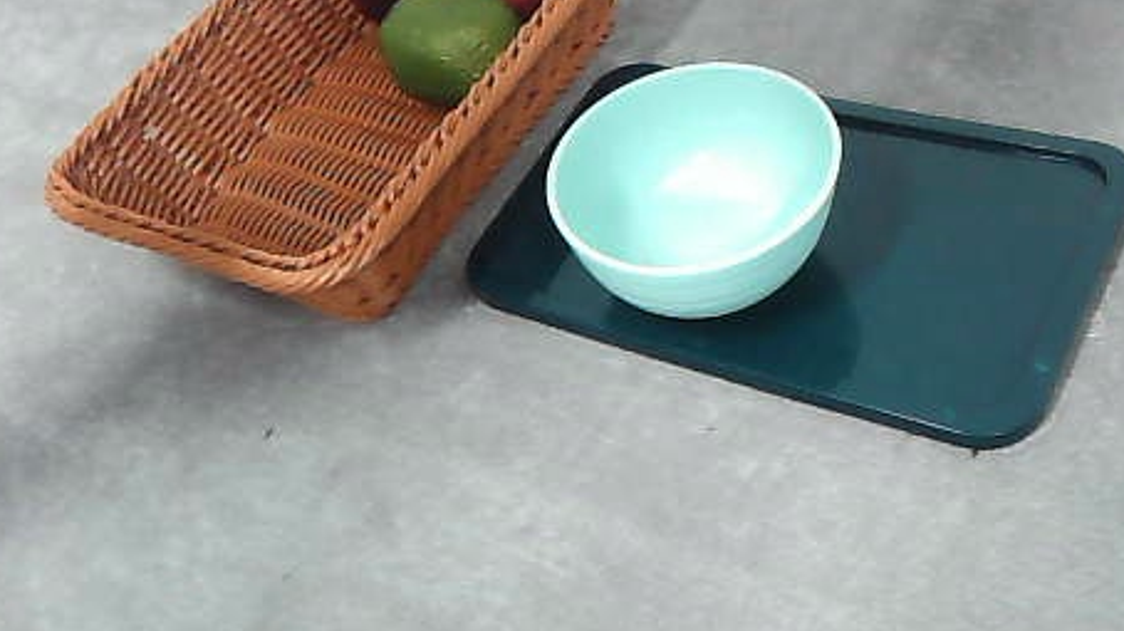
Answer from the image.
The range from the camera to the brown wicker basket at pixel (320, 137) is 0.591 metres.
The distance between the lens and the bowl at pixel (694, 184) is 0.503 metres.
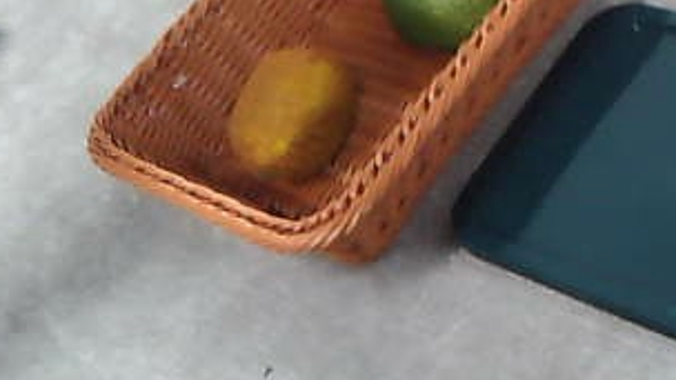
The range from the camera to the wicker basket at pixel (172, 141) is 0.558 metres.
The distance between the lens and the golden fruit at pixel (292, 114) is 0.493 metres.
